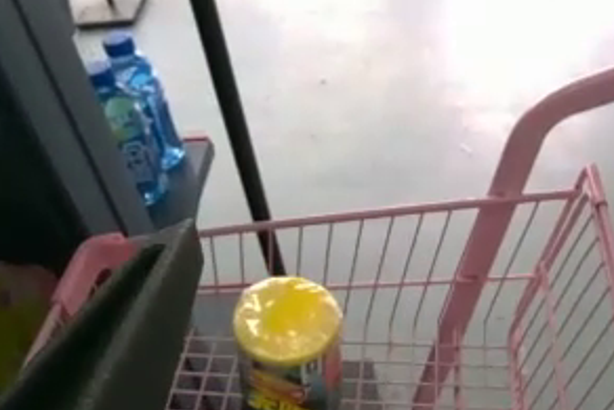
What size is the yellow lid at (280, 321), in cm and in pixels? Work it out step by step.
Actual size ≈ 6.8 cm
Opposite edges: (234, 321), (341, 321)
Size in the image = 341 − 234 = 107 px
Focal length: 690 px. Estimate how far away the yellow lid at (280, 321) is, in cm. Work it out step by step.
Distance from the camera = focal length × actual size ÷ size in the image = 690 × 6.8 ÷ 107 = 43.9 cm
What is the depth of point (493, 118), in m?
1.967
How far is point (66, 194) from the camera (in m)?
0.628
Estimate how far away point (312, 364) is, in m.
0.438
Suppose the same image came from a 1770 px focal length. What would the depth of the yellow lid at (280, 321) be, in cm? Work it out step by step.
Distance from the camera = focal length × actual size ÷ size in the image = 1770 × 6.8 ÷ 107 = 112.5 cm
